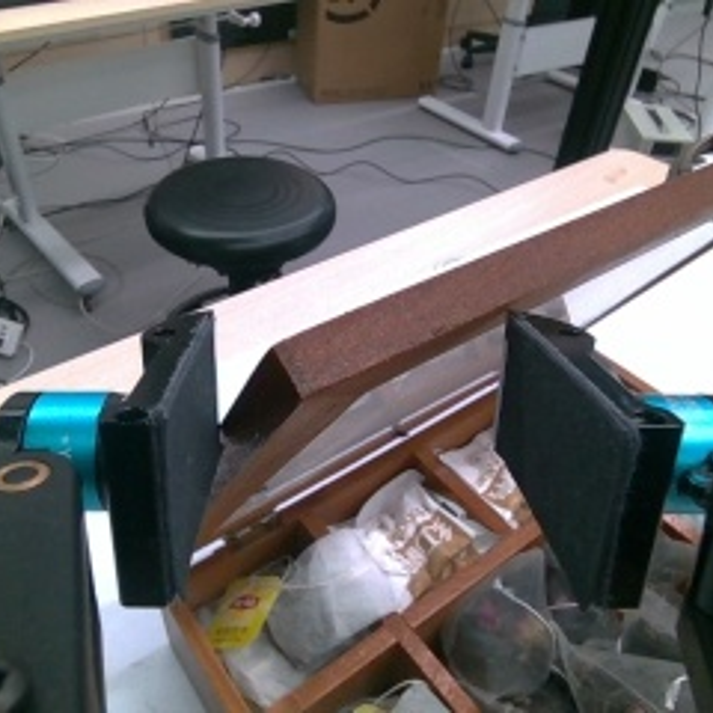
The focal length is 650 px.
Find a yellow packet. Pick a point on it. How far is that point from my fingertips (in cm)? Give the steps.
Where the fingertips would meet: at (358, 399), depth ≈ 11.4 cm
Yellow packet: at (236, 628), depth ≈ 24.0 cm
Ahead = object depth - fingertip depth = 24.0 - 11.4 = 12.6 cm
Right of the fingertips ≈ -3.5 cm
Down from the fingertips ≈ 9.4 cm
Total distance = √(ahead² + right² + down²) = √(12.6² + (-3.5)² + 9.4²) = 16.1 cm
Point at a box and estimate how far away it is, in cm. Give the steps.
Pixel: (369, 40)
Edge pixels: (298, 51), (441, 51)
Apparent size = 441 - 298 = 143 px
True size ≈ 57.3 cm
Depth = focal length · true size / apparent size = 650 · 57.3 / 143 = 260.5 cm
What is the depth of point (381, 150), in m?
2.28
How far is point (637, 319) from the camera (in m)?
0.46
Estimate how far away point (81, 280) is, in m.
1.52
